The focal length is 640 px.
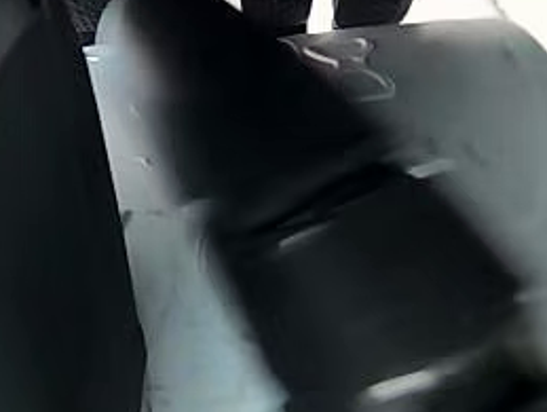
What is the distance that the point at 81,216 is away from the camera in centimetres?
6.0

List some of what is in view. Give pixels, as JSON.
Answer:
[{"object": "cup", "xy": [472, 191]}]

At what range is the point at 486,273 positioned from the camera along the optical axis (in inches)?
2.90

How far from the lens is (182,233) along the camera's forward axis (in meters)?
0.076

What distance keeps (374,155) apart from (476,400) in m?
0.029

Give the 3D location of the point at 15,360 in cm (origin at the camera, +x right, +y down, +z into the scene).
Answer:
(-2.1, 1.2, 5.1)

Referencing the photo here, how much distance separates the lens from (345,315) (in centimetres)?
7.0

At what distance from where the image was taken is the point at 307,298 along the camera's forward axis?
0.225ft

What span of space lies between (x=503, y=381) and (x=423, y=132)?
3.5 centimetres

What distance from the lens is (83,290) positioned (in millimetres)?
60

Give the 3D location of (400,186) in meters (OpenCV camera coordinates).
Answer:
(0.013, -0.002, 0.070)

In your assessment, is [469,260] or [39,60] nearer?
[39,60]

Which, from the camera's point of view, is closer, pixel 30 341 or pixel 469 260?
pixel 30 341

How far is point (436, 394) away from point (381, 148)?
27 mm

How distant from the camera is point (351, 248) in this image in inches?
2.70

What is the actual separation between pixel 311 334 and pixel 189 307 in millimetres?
15

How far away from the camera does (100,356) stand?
2.49 inches
